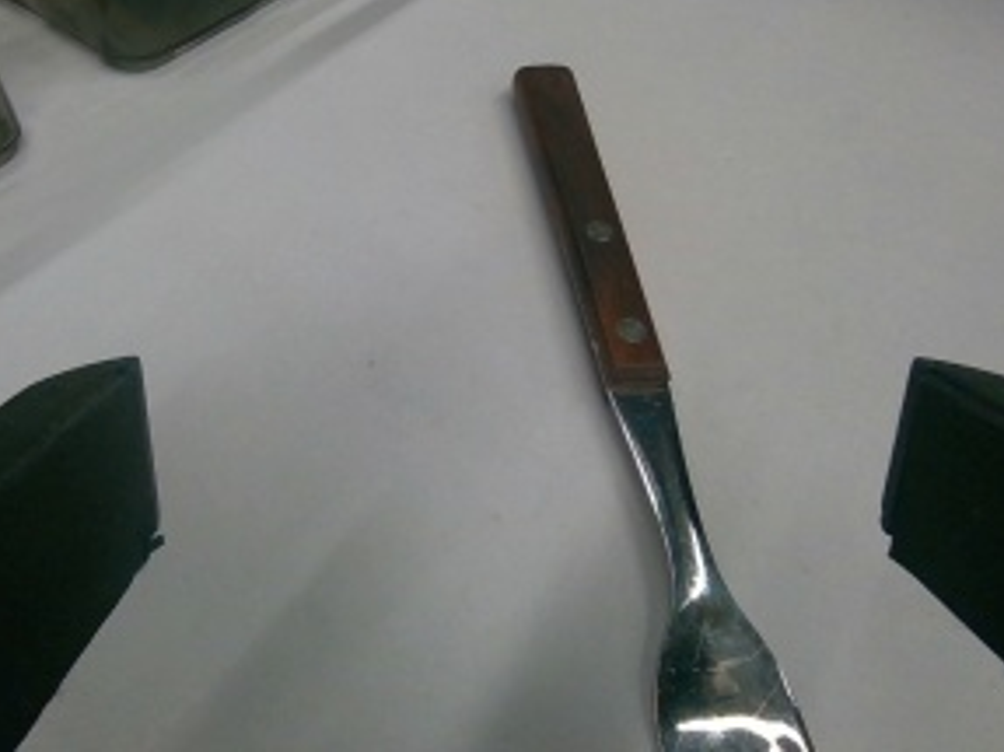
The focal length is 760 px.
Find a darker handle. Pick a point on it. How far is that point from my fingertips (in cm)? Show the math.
Where the fingertips would meet: pixel (512, 382), depth ≈ 11.4 cm
Darker handle: pixel (578, 194), depth ≈ 17.2 cm
Forward = object depth - fingertip depth = 17.2 - 11.4 = 5.8 cm
Right of the fingertips ≈ 2.0 cm
Down from the fingertips ≈ -3.9 cm
Distance = √(forward² + right² + down²) = √(5.8² + 2.0² + (-3.9)²) = 7.3 cm
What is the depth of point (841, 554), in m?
0.14
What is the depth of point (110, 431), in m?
0.08
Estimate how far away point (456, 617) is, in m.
0.13
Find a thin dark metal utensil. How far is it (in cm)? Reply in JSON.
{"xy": [722, 701], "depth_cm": 11.7}
